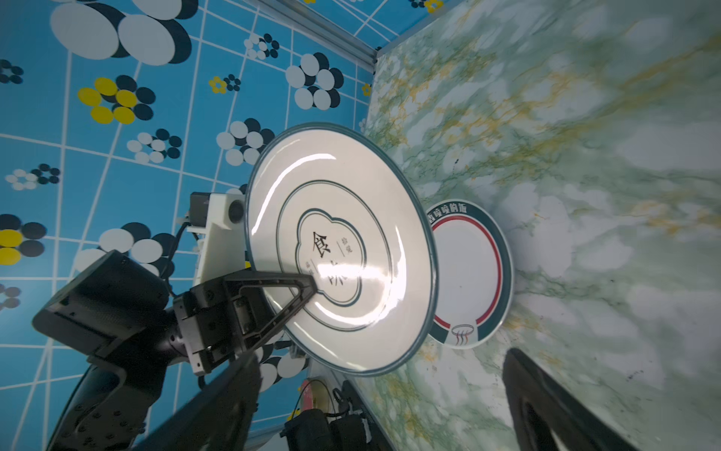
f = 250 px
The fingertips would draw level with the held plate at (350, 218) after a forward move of 0.095 m.
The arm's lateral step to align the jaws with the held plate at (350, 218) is 0.018 m left.
